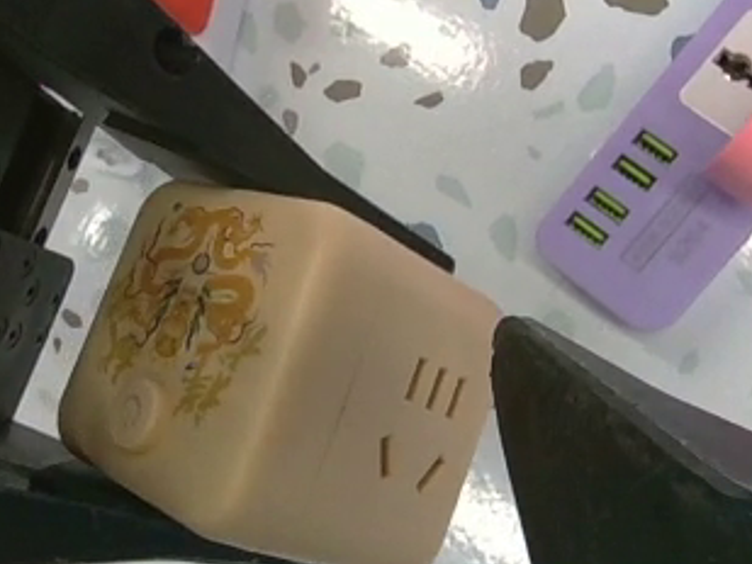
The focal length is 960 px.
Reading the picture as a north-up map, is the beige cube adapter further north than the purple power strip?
No
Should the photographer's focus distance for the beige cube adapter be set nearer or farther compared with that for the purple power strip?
Nearer
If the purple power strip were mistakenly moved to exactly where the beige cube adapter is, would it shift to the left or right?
Left
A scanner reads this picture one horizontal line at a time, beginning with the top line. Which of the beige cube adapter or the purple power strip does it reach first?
The purple power strip
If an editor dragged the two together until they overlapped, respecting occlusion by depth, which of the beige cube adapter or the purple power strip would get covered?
The purple power strip
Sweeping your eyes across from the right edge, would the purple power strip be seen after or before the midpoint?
Before
